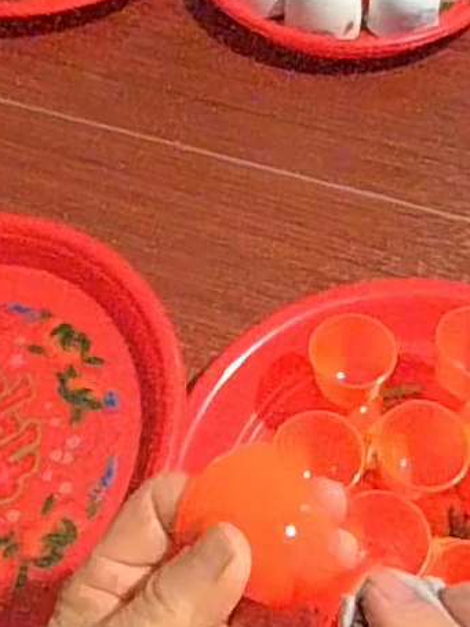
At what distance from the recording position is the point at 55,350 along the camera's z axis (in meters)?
0.46

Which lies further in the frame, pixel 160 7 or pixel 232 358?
pixel 160 7

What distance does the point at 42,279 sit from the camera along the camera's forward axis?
18.63 inches

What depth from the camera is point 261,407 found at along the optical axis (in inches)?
17.02

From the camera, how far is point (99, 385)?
44.6 cm

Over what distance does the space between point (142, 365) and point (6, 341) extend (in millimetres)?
85

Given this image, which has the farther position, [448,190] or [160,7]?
[160,7]

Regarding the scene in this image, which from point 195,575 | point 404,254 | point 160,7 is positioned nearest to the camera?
point 195,575

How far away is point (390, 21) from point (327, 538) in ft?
1.42

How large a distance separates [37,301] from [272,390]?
0.15 metres

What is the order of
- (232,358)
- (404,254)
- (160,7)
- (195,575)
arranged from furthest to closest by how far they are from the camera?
(160,7) > (404,254) > (232,358) > (195,575)

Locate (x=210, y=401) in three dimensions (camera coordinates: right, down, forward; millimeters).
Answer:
(-13, 46, 421)

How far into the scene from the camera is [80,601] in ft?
0.80

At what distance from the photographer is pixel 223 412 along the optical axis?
42.3 cm

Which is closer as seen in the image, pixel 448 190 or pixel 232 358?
pixel 232 358

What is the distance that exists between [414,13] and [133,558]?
1.484 feet

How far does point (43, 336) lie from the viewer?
0.46 m

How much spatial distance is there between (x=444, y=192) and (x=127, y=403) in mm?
240

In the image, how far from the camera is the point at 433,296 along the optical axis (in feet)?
1.42

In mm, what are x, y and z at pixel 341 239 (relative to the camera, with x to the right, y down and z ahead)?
(67, -47, 501)

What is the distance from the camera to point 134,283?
1.502ft

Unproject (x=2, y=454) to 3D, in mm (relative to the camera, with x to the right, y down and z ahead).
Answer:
(-124, 75, 431)

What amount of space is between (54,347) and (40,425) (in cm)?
4.7
